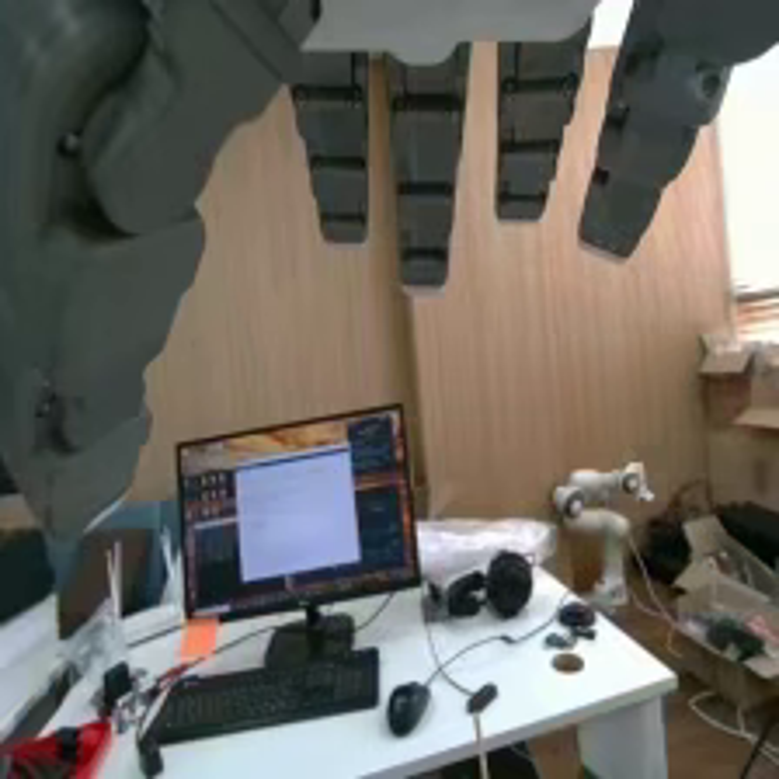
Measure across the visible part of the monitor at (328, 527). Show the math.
Actual size ≈ 52.7 cm
Opposite edges: (183, 541), (412, 520)
Apparent size = √((412 − 183)² + (541 − 520)²) = 230 px
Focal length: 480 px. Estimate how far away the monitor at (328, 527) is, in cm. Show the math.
Depth = focal length × actual size / apparent size = 480 × 52.7 / 230 = 110.0 cm
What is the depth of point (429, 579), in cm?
116.3
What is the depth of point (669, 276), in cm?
296.5
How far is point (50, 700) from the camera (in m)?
1.145
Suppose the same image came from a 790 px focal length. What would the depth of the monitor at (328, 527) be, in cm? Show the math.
Depth = focal length × actual size / apparent size = 790 × 52.7 / 230 = 181.0 cm
